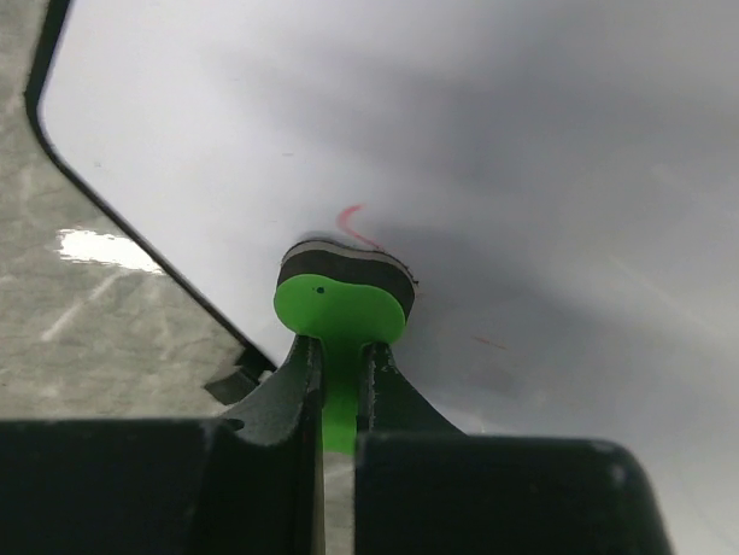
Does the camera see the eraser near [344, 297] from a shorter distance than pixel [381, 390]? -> No
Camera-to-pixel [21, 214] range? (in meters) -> 0.179
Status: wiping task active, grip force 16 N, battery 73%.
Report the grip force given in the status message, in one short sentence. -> The grip force is 16 N.
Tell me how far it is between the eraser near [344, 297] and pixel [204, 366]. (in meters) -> 0.115
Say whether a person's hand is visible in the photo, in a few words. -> No, no hand is visible.
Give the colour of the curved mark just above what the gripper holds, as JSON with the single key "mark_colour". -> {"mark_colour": "red"}
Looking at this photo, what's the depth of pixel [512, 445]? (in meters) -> 0.034
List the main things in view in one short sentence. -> A dark gripper holds a green and black eraser over a white board with a dark edge, with a grey floor beside it.
